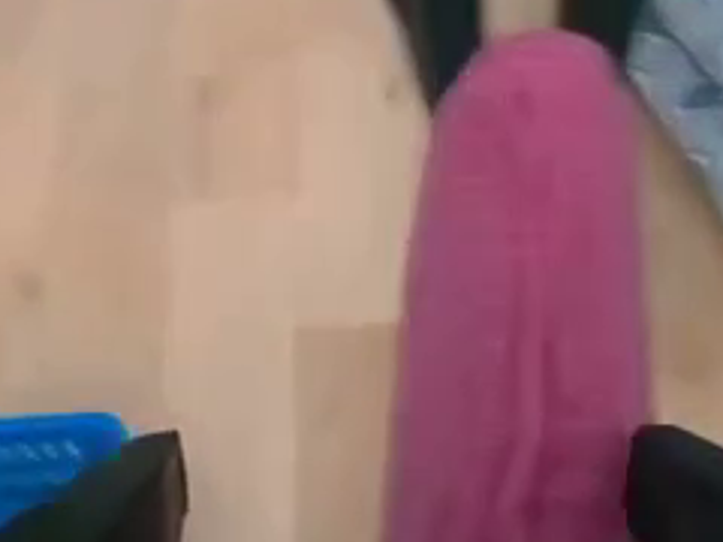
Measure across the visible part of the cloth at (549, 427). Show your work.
Physical size ≈ 2.8 cm
Edges: (396, 427), (637, 427)
Size in pixels = 637 - 396 = 241 px
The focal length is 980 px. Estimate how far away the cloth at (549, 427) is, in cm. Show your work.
Distance from the camera = focal length × physical size / size in pixels = 980 × 2.8 / 241 = 11.4 cm
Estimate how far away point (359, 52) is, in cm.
37.3
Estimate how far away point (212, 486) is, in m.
0.324
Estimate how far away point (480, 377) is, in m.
0.113
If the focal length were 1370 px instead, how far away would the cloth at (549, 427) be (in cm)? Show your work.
Distance from the camera = focal length × physical size / size in pixels = 1370 × 2.8 / 241 = 15.9 cm
